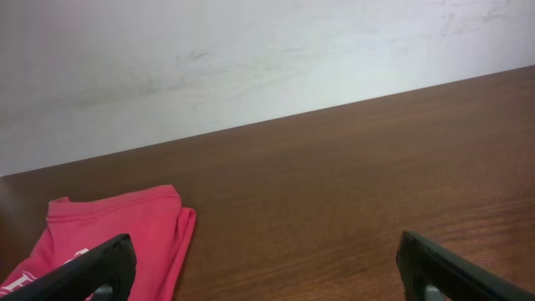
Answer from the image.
The straight-line distance between the gripper tips and the pink cloth at pixel <144, 213> is 29.7 cm.
